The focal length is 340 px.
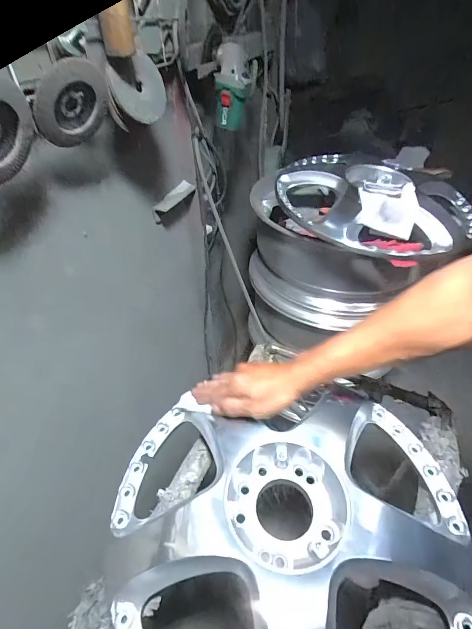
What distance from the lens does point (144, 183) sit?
0.60 meters

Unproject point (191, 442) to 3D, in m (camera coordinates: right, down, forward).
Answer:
(-0.069, 0.198, 0.520)

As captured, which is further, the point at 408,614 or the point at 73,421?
the point at 73,421

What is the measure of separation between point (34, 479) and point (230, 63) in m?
0.95

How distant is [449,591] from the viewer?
34.9cm

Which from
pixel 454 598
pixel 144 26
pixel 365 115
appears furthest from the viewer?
pixel 365 115

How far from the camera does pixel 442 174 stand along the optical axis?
2.814 ft

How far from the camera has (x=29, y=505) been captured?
708 mm

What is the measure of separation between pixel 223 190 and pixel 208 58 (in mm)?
271

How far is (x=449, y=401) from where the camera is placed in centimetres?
135.8

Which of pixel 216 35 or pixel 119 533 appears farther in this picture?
pixel 216 35

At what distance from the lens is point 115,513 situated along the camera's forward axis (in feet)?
1.43

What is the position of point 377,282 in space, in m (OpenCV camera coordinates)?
(0.312, -0.072, 0.747)

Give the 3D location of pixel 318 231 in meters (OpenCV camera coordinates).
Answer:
(0.157, -0.158, 0.644)

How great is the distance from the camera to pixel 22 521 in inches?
27.22

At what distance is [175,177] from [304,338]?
1.696 feet

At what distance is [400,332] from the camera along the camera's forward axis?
39.9 cm

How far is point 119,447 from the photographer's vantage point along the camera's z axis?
80.9cm

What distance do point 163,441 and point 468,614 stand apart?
40.1 centimetres

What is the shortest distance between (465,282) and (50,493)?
85.9 cm

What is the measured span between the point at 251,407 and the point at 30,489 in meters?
0.59

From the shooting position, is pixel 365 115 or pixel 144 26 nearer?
pixel 144 26

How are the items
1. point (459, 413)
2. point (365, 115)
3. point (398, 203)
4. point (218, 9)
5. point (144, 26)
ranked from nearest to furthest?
point (144, 26) → point (398, 203) → point (218, 9) → point (459, 413) → point (365, 115)
